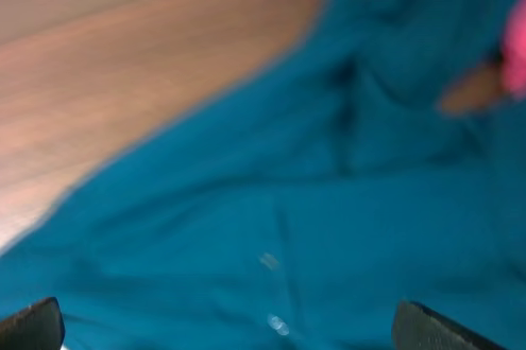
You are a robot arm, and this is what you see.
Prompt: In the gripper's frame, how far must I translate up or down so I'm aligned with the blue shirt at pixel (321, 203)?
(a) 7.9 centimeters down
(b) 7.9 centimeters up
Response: a

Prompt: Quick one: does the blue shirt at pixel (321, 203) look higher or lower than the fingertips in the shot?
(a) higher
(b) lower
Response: a

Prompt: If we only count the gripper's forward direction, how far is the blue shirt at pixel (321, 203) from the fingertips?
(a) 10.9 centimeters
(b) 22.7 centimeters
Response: b

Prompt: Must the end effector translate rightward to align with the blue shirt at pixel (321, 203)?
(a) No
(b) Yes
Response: b

